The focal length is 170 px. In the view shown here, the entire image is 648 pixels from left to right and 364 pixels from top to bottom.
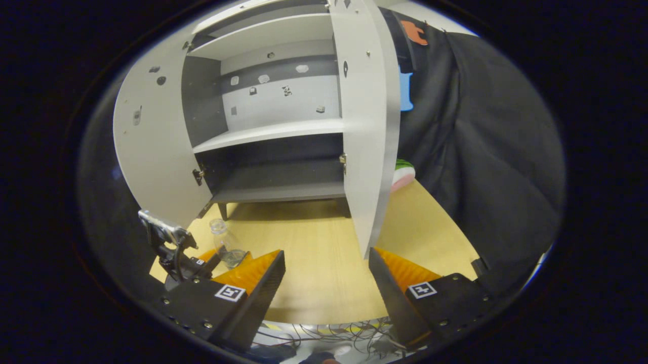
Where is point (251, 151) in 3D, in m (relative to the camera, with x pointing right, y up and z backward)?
(-0.334, 0.181, -0.682)

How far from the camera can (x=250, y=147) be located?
2.203 feet

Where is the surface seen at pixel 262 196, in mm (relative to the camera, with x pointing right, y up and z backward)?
(-200, -40, -498)

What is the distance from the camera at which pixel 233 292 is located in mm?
62

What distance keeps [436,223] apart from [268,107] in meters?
0.810

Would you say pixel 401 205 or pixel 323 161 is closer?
pixel 401 205

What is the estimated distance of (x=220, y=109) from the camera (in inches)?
20.78

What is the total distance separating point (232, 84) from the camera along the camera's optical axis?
491 millimetres

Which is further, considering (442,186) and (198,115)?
(442,186)

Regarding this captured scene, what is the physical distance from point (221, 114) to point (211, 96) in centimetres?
11.8

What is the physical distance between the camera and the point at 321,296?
300mm

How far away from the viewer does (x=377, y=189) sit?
18.2cm

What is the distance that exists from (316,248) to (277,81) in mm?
726

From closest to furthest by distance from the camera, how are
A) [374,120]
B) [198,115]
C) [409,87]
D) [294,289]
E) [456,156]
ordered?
[374,120], [294,289], [198,115], [409,87], [456,156]

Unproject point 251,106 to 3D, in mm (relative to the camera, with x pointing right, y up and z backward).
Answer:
(-313, 385, -567)

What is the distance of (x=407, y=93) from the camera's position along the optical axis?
58.4 cm

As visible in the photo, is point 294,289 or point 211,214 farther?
point 211,214

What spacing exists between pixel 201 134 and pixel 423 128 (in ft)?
3.254

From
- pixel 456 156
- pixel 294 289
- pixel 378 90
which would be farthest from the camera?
pixel 456 156

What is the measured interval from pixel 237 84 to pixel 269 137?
1.479 feet

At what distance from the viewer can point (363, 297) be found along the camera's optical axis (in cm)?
28.5

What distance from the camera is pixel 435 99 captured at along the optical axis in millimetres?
562

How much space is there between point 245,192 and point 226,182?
15.7 cm
